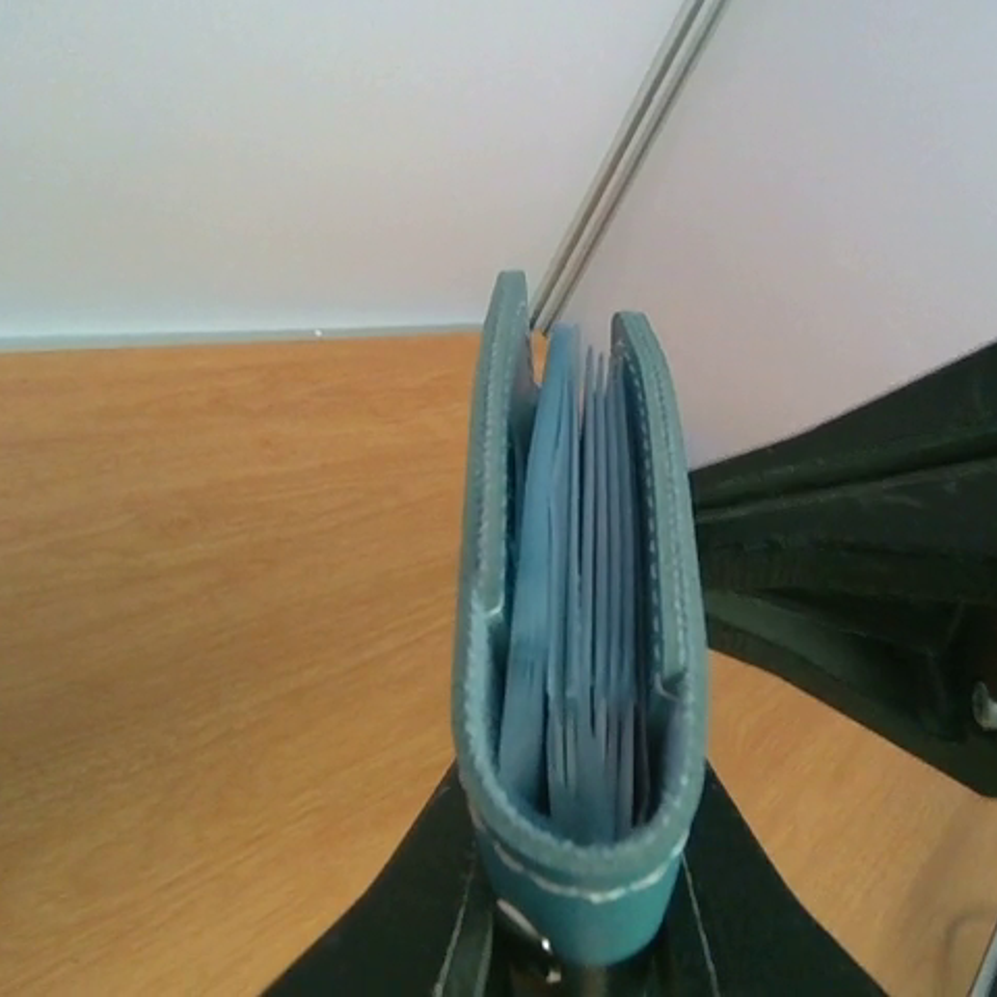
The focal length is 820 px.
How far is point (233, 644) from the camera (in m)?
0.461
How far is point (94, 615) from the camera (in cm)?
43.4
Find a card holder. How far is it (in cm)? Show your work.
Location: (580, 649)
Endpoints: (457, 618), (703, 618)
Apparent size = 703 - 457 = 246 px
Actual size: about 1.9 cm
Distance from the camera = focal length * actual size / apparent size = 820 * 1.9 / 246 = 6.3 cm
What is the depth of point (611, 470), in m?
0.079
